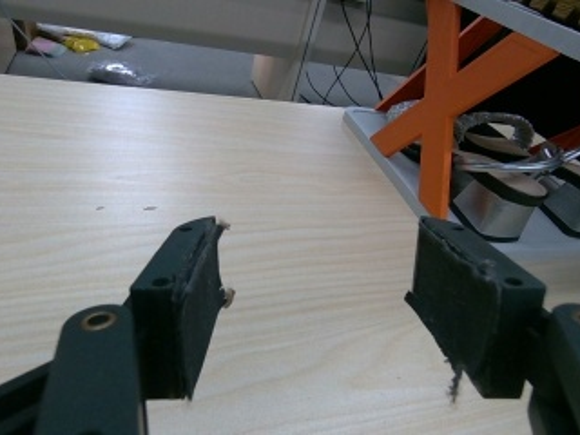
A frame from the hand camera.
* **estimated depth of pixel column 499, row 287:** 72 mm
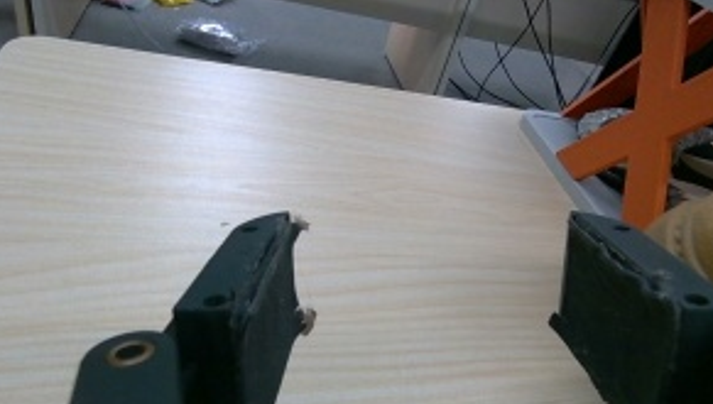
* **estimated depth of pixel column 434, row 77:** 1822 mm
